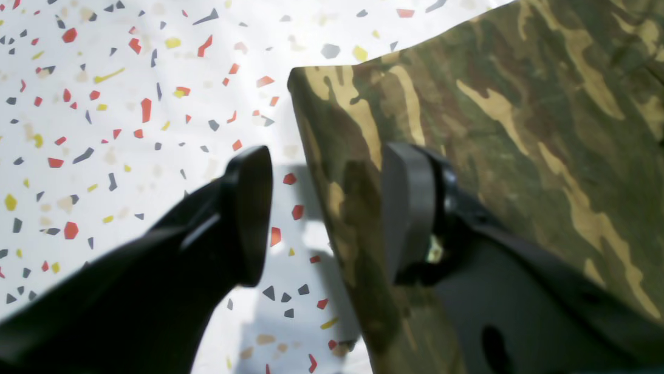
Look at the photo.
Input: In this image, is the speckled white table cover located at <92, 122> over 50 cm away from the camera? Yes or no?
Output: no
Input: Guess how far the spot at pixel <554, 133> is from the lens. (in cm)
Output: 19.2
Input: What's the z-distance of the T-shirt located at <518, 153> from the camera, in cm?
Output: 19.1
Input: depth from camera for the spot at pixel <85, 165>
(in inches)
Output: 10.3
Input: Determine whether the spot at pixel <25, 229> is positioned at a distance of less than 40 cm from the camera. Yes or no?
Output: yes
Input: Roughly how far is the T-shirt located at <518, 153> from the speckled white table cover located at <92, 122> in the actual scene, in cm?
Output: 31.2
